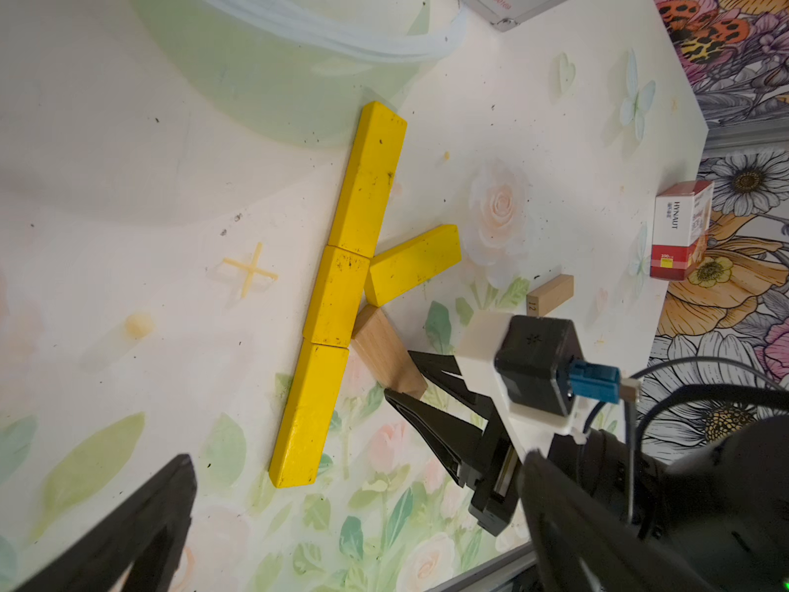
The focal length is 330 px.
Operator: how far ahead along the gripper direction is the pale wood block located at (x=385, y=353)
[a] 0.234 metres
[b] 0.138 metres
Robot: b
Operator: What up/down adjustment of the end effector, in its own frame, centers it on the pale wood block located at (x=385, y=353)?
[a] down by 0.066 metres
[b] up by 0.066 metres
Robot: a
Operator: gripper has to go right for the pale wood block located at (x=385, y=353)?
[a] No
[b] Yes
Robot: b
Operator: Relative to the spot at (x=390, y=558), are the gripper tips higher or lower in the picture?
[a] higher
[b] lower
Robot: a
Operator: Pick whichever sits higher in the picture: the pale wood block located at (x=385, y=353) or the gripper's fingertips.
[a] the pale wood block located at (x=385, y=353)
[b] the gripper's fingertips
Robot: a
